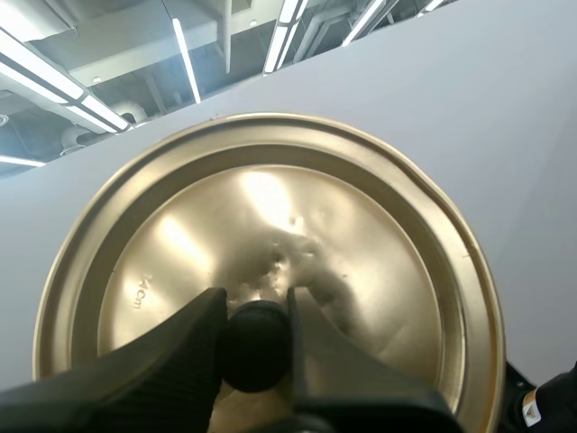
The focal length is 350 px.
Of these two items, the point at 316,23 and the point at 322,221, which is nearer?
the point at 322,221

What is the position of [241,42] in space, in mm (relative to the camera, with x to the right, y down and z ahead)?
(-439, -1409, 2843)

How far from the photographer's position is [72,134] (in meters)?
2.616

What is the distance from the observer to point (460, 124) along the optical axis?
541mm

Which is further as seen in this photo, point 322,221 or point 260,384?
point 322,221

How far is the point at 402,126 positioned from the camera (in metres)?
0.523

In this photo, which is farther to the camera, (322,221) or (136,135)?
(136,135)

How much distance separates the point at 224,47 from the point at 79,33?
997mm

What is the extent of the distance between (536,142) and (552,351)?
357mm

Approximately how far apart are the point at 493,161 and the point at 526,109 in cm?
10.2

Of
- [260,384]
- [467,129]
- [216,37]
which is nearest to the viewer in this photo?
[260,384]

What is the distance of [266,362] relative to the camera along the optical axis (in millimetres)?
113

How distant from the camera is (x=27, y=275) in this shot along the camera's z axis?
447 mm

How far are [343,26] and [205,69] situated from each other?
3.811ft

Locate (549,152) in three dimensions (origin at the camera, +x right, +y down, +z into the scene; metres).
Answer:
(0.420, -0.104, 0.573)

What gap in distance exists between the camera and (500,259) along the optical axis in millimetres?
566

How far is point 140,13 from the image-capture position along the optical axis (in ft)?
7.173

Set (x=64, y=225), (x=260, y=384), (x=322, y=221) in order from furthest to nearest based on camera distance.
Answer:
(x=64, y=225), (x=322, y=221), (x=260, y=384)

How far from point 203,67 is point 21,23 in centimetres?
119.7

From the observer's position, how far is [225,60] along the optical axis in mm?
2850

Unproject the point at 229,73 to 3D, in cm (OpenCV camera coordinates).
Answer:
(-53.7, -116.3, 285.9)

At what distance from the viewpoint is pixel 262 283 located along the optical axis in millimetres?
142

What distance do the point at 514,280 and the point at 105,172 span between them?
2.105 ft
